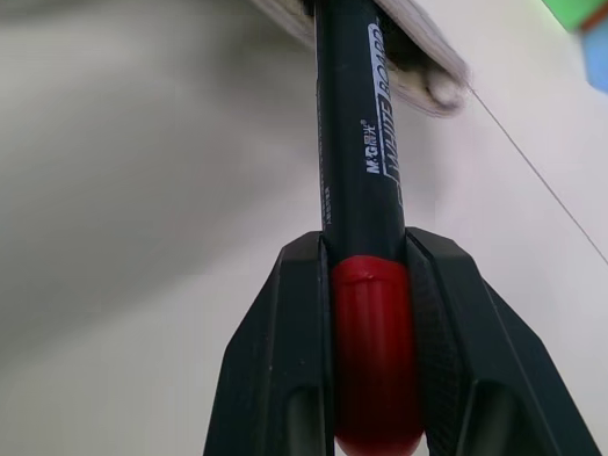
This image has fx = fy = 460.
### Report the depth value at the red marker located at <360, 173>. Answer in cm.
9.6

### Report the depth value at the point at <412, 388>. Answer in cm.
7.3

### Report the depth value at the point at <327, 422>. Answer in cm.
6.0

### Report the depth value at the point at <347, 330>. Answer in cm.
7.6

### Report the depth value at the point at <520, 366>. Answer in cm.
6.0

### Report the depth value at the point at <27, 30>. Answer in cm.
17.3

